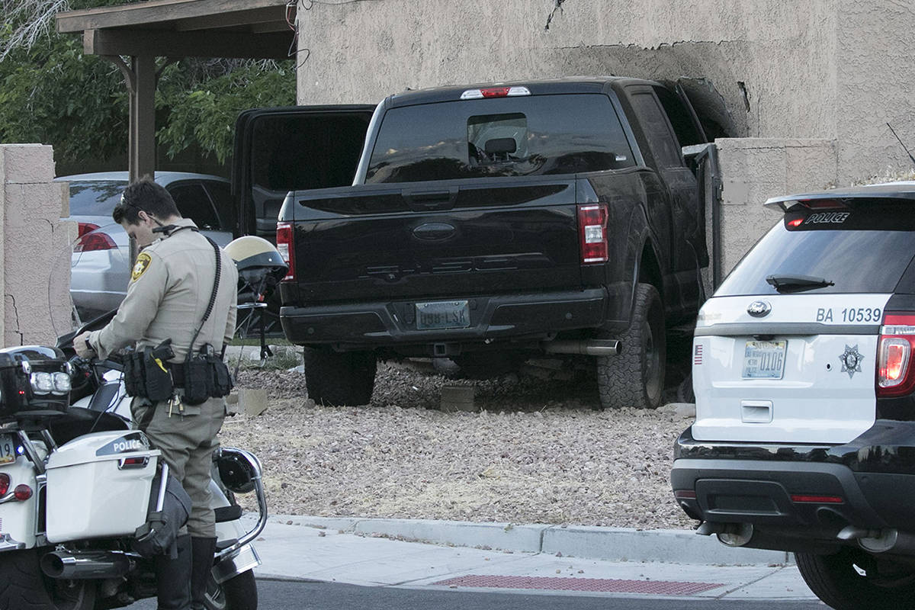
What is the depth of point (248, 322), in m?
18.047
